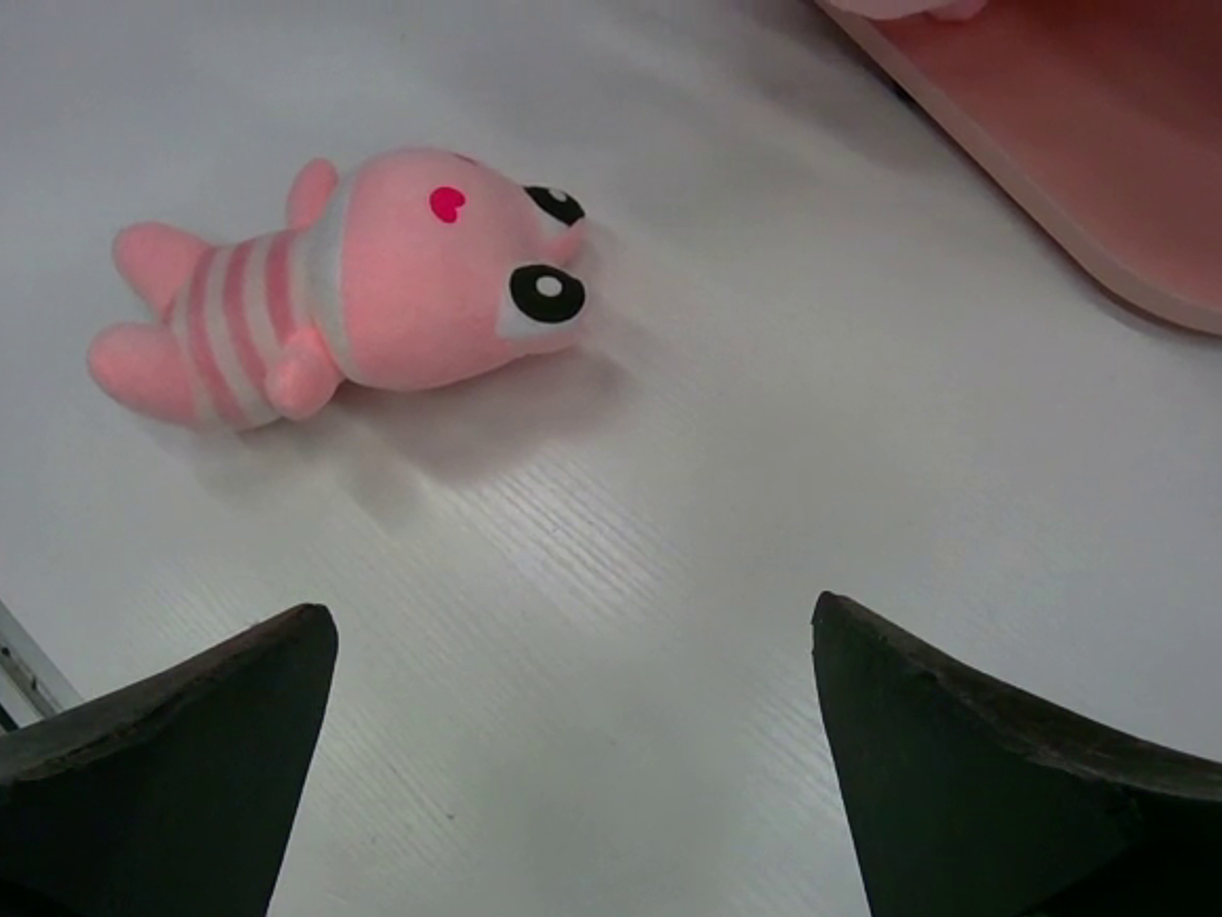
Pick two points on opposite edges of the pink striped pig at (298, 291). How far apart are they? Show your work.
Real size ~ 19.7 cm
Edge pixels: (95, 338), (583, 226)
Size in pixels = sqrt((583 - 95)**2 + (338 - 226)**2) = 501 px
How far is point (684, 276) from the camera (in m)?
0.379
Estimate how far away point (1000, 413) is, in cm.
34.6
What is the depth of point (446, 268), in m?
0.300
